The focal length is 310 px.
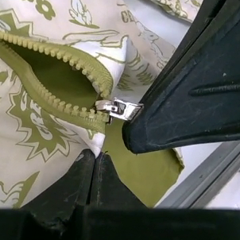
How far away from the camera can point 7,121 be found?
0.207 m

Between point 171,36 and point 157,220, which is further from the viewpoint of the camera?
point 171,36

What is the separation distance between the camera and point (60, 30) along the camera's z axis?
0.227m

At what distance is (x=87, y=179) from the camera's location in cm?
10.7

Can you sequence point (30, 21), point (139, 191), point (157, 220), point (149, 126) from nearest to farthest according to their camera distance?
point (157, 220) → point (149, 126) → point (30, 21) → point (139, 191)

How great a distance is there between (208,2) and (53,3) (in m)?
0.120

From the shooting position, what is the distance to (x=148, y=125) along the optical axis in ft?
0.442

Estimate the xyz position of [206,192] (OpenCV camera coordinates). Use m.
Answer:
(0.105, 0.089, 0.382)

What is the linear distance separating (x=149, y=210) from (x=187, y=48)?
118 mm

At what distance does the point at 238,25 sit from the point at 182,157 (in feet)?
0.755

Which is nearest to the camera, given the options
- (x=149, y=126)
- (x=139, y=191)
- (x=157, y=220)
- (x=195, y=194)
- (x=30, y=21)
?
(x=157, y=220)

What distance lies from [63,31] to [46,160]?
95mm

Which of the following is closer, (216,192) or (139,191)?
(139,191)

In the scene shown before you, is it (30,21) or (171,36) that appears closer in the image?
(30,21)

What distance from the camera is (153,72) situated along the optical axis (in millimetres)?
274

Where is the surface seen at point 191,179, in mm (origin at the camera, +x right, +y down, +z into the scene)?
(83, 69, 365)

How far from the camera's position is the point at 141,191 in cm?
30.4

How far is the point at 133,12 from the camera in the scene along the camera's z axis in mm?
309

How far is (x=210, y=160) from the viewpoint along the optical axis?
0.392 m

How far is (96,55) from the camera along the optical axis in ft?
0.516

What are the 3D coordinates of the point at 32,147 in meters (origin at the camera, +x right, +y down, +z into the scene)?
(-0.061, 0.019, 0.214)

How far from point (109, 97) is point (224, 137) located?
0.182ft

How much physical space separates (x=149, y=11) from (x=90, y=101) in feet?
0.658
